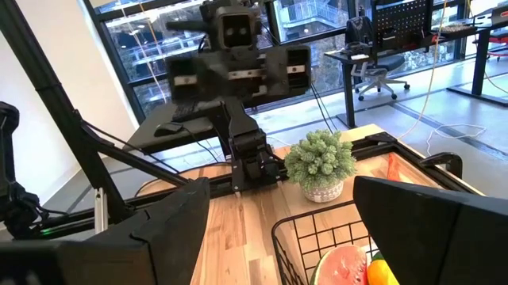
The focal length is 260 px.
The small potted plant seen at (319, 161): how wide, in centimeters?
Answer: Something like 13.5 centimeters.
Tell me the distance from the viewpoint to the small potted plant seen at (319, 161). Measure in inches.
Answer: Looks like 19.3 inches.
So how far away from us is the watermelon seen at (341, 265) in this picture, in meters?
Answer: Estimated at 0.319 meters.
